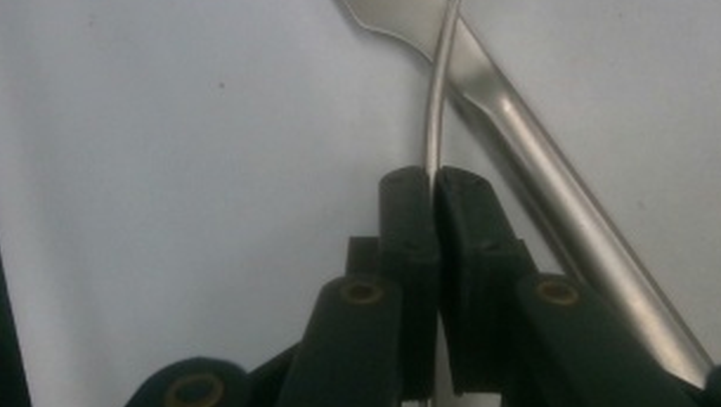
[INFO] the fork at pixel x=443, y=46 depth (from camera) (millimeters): 117
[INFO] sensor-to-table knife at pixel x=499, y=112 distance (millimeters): 114
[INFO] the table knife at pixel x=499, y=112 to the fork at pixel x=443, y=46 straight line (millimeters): 20
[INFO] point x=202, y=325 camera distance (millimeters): 119
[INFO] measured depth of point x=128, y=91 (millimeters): 126
